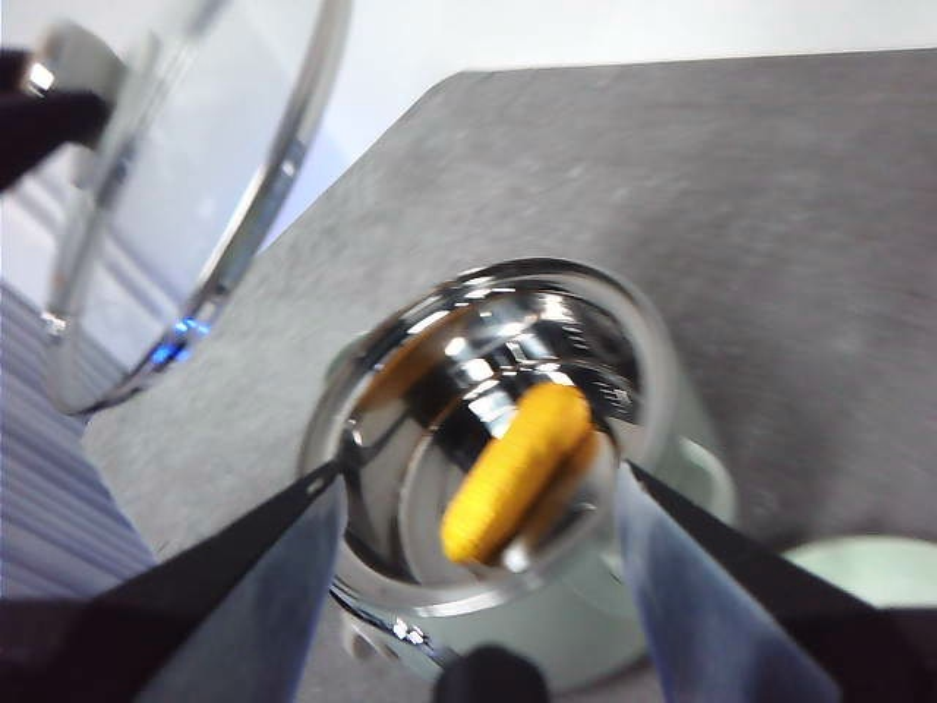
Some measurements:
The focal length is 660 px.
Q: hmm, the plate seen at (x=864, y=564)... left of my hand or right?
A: right
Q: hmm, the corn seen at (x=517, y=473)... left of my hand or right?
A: right
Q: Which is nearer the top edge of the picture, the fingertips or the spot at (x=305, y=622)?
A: the fingertips
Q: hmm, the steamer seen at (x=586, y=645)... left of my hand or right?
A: right
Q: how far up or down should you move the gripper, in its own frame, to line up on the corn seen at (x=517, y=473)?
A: 13.9 cm down
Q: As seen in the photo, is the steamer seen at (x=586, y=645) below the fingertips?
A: yes
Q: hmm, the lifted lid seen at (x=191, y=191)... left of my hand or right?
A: left
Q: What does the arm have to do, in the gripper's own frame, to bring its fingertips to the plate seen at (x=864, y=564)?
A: 19.9 cm to the right, 15.5 cm down, 16.3 cm forward
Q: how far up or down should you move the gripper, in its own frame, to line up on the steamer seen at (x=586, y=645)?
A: 18.8 cm down
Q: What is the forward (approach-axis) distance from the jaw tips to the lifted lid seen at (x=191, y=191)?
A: 14.6 cm
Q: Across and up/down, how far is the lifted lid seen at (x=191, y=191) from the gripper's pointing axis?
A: 11.1 cm to the left, 3.7 cm up
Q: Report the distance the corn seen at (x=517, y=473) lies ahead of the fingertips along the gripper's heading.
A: 22.4 cm
